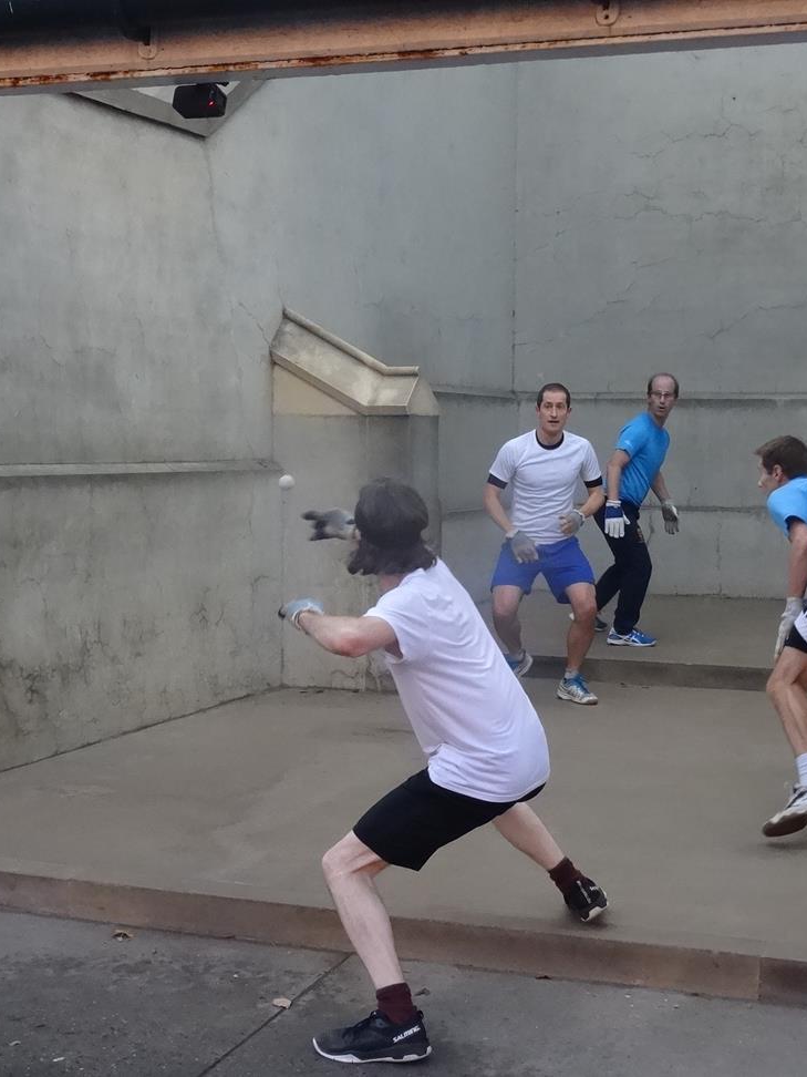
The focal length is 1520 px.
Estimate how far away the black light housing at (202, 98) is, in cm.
384.4
